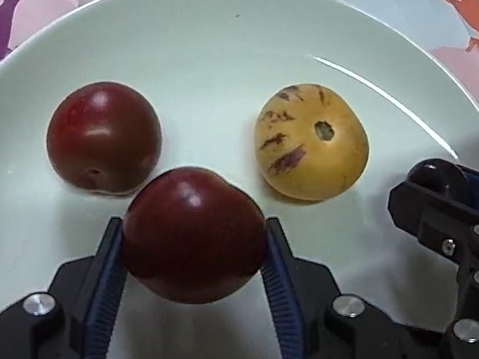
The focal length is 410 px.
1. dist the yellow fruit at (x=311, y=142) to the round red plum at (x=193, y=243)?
Just about 6.4 centimeters.
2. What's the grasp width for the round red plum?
roughly 3.8 centimeters
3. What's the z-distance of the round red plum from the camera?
Around 9.9 centimeters.
